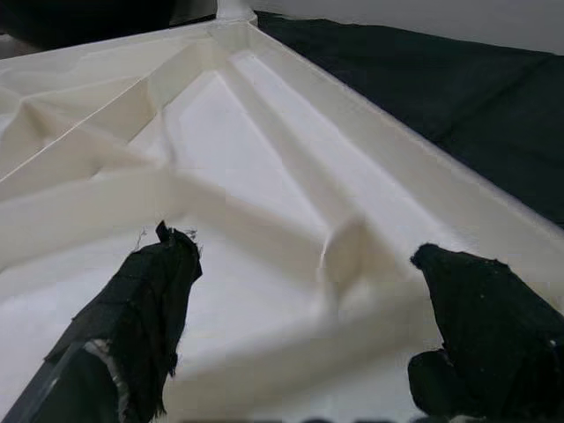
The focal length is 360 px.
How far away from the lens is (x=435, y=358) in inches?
3.52

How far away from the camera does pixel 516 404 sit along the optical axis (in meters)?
0.064

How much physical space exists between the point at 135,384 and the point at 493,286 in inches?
2.78

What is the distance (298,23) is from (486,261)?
487 millimetres

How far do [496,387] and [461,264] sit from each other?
25mm

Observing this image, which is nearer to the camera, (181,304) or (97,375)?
(97,375)

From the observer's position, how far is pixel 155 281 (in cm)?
7.3

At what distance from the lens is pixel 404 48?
0.376m

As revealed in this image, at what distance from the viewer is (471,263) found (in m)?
0.080

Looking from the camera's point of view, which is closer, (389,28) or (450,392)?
(450,392)

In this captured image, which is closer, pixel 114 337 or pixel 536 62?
pixel 114 337

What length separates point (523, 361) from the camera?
0.062m

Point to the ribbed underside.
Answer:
(264,175)

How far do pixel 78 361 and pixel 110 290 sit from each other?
0.051 feet

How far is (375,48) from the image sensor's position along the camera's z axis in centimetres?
38.4

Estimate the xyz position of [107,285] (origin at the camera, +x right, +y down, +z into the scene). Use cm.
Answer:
(-3.5, 1.5, 7.1)

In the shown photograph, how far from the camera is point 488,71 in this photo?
11.92 inches

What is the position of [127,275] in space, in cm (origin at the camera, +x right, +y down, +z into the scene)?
(-3.2, 1.3, 7.2)
